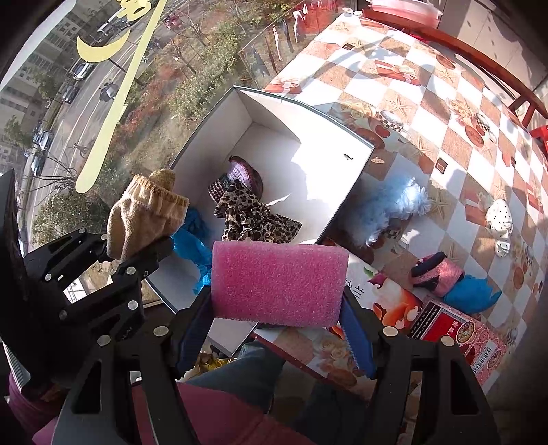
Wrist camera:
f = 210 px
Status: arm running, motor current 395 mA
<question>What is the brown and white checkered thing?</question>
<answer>A patterned table covering.</answer>
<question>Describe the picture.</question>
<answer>Black grippers hold a pink item and a tan cloth-like item near an open white box of fabrics, beside a checkered table with soft items on it and a window overlooking a street.</answer>
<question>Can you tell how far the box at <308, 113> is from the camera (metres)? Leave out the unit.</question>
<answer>0.220</answer>
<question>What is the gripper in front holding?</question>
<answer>It is holding a pink rectangular block-like item.</answer>
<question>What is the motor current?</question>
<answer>The motor current is 395 mA.</answer>
